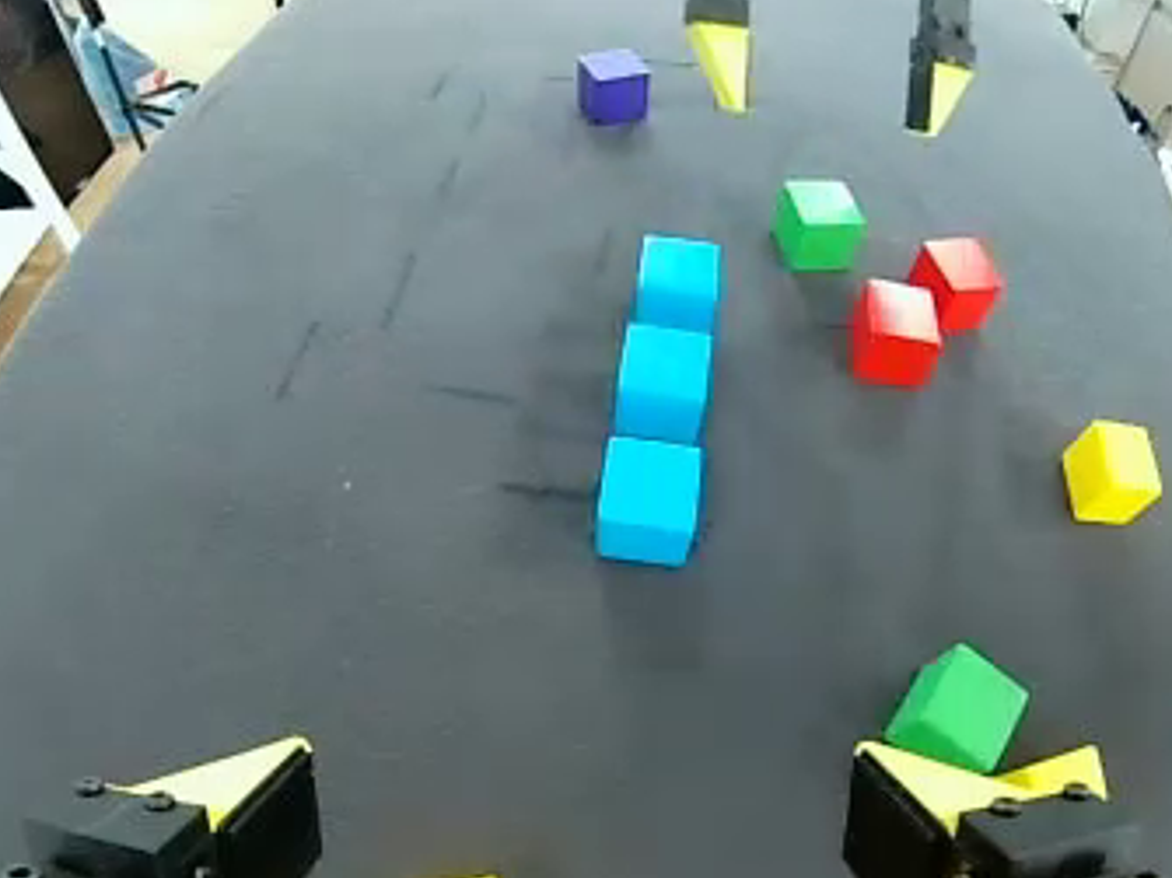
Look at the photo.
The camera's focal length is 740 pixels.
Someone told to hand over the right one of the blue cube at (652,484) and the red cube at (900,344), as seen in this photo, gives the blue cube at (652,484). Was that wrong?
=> Yes
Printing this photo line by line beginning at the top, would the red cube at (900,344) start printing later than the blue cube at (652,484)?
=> No
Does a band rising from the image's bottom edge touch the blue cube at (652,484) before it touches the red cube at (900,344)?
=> Yes
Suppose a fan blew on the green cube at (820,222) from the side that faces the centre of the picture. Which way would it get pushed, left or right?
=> Right
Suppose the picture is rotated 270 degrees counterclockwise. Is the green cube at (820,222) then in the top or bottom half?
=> Bottom
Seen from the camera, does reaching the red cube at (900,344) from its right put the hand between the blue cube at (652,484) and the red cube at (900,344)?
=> No
